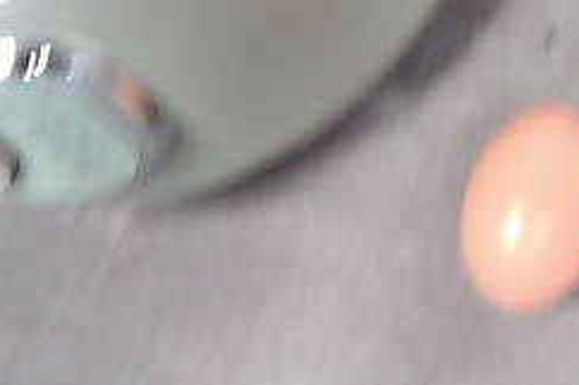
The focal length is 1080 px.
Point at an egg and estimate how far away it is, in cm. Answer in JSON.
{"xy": [539, 204], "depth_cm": 30.7}
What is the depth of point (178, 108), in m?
0.32
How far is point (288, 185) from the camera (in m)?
0.38
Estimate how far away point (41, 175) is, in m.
0.33
